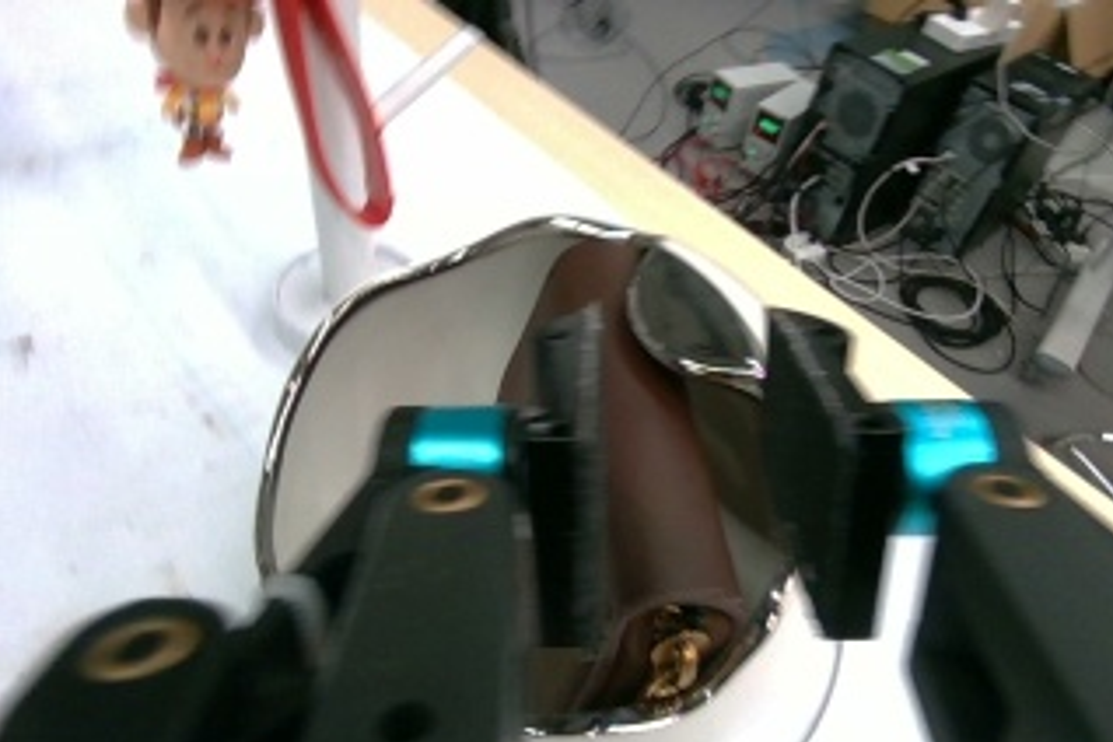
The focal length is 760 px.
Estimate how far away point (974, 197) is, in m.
1.489
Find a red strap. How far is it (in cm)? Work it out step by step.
Pixel: (351, 82)
Edges: (303, 119), (371, 102)
Apparent size = sqrt((371 - 303)^2 + (119 - 102)^2) = 70 px
Physical size ≈ 1.9 cm
Depth = focal length * physical size / apparent size = 760 * 1.9 / 70 = 20.6 cm
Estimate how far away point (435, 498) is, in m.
0.074
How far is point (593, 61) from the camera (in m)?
1.982
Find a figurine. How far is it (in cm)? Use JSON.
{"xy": [204, 61], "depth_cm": 21.7}
